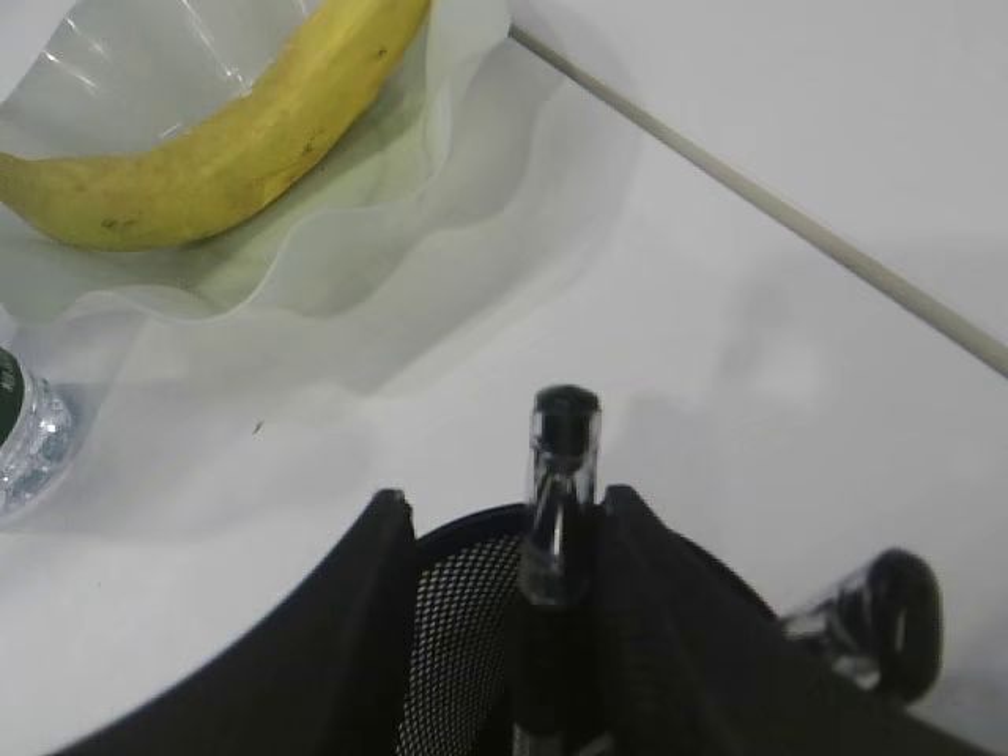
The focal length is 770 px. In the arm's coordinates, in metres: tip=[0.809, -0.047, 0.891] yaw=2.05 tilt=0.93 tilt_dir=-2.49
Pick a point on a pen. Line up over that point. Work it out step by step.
Pen: pixel (563, 474)
Going straight down, the gripper lands at: (584, 617)
Gap right in the image ~ 0.012 m (measured in the arm's xy plane; from this camera angle, the point appears left of the landing spot)
Gap up in the image ~ -0.001 m
Image right, in the arm's axes = (cos(yaw), sin(yaw)) = (cos(2.05), sin(2.05)) = (-0.461, 0.887)
Image up, in the arm's axes = (-sin(yaw), cos(yaw)) = (-0.887, -0.461)
Move = gap right * image right + gap up * image up = 0.012 * (-0.461, 0.887) + (-0.001) * (-0.887, -0.461) = (-0.005, 0.011) m
New position = tip + move = (0.809, -0.047) + (-0.005, 0.011) = (0.804, -0.036) m
Distance to move = sqrt((-0.005)**2 + 0.011**2) = 0.012 m
Already lined up (within 0.02 m)? 0.012 < 0.02, so yes
